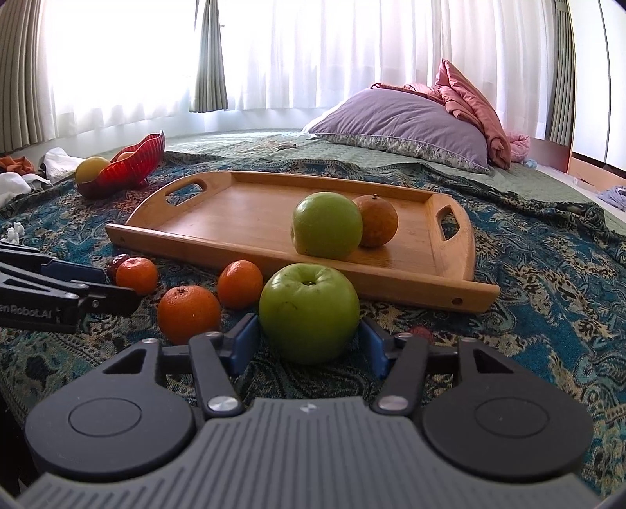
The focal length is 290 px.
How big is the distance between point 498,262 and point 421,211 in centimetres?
13.8

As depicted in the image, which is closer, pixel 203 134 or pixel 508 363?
pixel 508 363

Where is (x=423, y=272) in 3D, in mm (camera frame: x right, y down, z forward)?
(95, 19, 232)

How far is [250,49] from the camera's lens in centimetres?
149.3

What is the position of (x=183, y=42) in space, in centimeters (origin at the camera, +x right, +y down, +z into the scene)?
(-82.2, -134.3, 140.6)

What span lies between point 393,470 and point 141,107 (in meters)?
1.694

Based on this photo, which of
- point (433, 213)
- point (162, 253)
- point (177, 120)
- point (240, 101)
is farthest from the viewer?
point (240, 101)

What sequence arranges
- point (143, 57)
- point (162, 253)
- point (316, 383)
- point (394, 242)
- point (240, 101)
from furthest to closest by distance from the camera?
point (240, 101)
point (143, 57)
point (394, 242)
point (162, 253)
point (316, 383)

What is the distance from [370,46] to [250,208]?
152.7 centimetres

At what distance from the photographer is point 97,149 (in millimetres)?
1066

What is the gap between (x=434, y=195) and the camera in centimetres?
38.0

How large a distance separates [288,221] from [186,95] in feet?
5.645

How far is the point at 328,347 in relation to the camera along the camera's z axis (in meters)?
0.124

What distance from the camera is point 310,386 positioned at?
13.9 cm

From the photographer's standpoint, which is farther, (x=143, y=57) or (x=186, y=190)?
(x=143, y=57)

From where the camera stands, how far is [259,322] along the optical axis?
5.29 inches

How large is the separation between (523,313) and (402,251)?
0.410 feet

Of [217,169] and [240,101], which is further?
[240,101]

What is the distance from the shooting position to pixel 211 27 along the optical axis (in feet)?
4.382

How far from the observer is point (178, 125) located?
1.576m

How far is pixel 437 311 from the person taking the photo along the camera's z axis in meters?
0.194

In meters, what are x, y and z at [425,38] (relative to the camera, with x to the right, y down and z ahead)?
(0.635, -1.170, 1.205)

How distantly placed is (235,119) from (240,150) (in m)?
1.097
